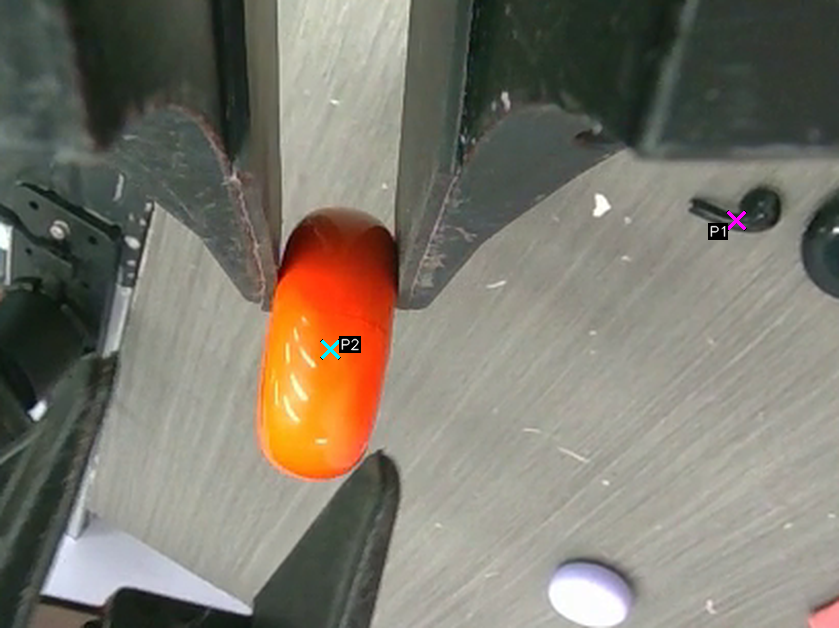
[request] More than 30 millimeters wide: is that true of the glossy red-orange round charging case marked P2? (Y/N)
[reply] N
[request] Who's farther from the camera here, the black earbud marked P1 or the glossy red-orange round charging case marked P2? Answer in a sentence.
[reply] When the black earbud marked P1 and the glossy red-orange round charging case marked P2 are compared by camera distance, the farther is the black earbud.
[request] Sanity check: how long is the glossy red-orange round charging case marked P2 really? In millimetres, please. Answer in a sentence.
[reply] Measured along its longest side, the glossy red-orange round charging case marked P2 is about 46 millimeters.
